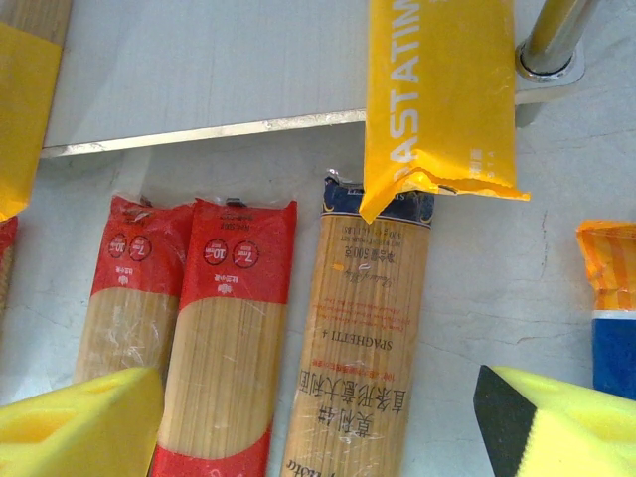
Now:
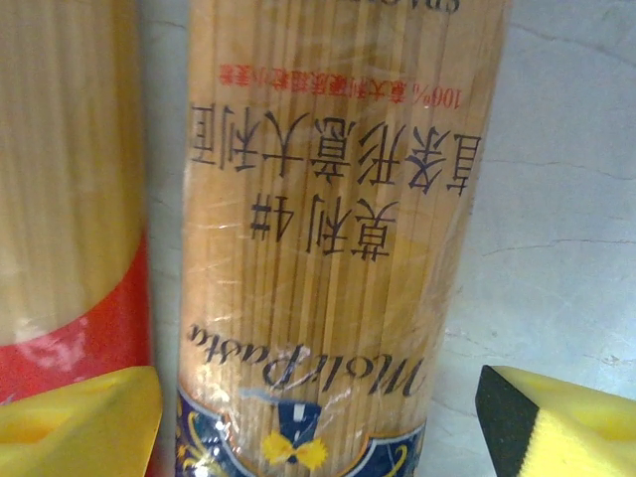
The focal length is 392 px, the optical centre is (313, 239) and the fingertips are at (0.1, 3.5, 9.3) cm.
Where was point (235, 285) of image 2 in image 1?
[309, 442]
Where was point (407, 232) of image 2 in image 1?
[377, 426]
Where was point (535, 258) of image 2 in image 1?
[448, 447]
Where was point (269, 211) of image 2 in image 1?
[325, 412]
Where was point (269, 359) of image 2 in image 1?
out of view
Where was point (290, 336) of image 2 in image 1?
[330, 468]
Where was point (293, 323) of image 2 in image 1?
[331, 462]
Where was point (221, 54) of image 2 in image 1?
[313, 355]
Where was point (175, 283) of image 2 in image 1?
[281, 441]
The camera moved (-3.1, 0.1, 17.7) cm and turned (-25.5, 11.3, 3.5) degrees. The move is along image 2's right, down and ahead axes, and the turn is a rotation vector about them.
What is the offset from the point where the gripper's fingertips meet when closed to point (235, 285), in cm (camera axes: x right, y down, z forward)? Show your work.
Match in image 1: (309, 442)
Lens distortion: small, but the shift is too small to rely on once the turn is undone
Estimated depth: about 9.9 cm
Right of the camera = (x - centre x) * depth / focal length = (235 - 313) * 9.9 / 392 = -2.0 cm
Down from the camera = (y - centre y) * depth / focal length = (285 - 239) * 9.9 / 392 = 1.2 cm
Offset = (right, down, depth) - fingertips = (-2.0, 1.2, 9.9) - (0.1, 3.5, 9.3) = (-2.1, -2.3, 0.6) cm
Between the fingers? no
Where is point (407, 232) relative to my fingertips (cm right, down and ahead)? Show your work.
Match in image 1: (377, 426)
Lens distortion: small
Without the rotation = (377, 426) rotated by (25.5, -11.3, -3.5) degrees = (301, 236)
Parallax in x = 301 - 407 = -106 px
Pixels from centre = 301 - 313 = -12 px
Depth = (focal length * move right - pixels from centre * move ahead) / parallax = (392 * (-3.1) - (-12) * 17.7) / (-106) = (-1215.2 - (-212.4)) / (-106) = -1002.8 / (-106) = 9.5 cm
Right of the camera = (x - centre x) * depth / focal length = (407 - 313) * 9.5 / 392 = 2.3 cm
Down from the camera = (y - centre y) * depth / focal length = (232 - 239) * 9.5 / 392 = -0.2 cm
Offset = (right, down, depth) - fingertips = (2.3, -0.2, 9.5) - (0.1, 3.5, 9.3) = (2.2, -3.7, 0.2) cm
Between the fingers? no
